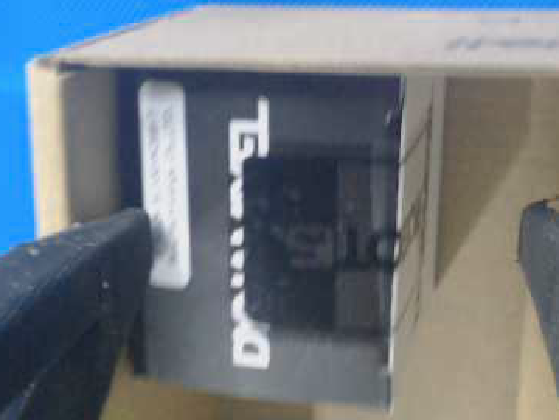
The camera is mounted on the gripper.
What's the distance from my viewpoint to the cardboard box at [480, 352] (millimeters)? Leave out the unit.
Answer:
229
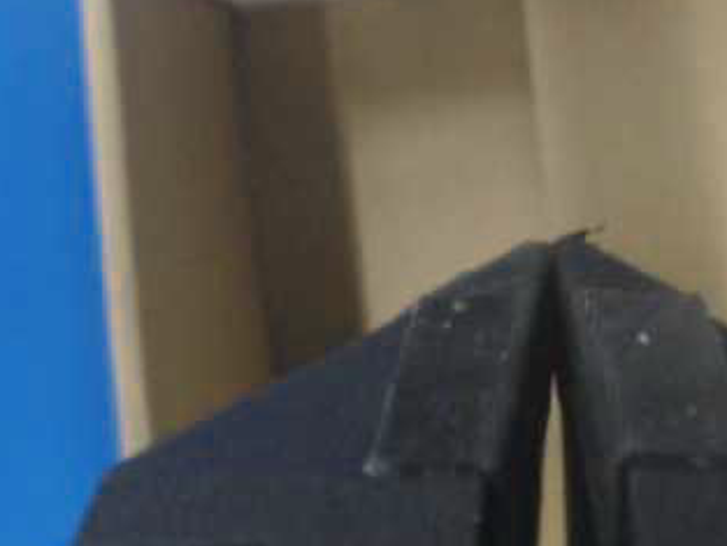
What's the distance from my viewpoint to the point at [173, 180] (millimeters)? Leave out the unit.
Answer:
304
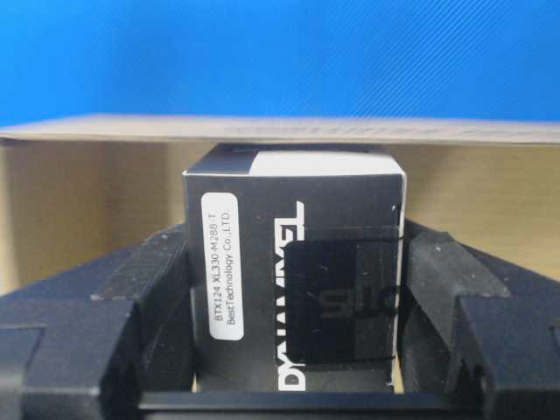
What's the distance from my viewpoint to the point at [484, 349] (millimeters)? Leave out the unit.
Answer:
83
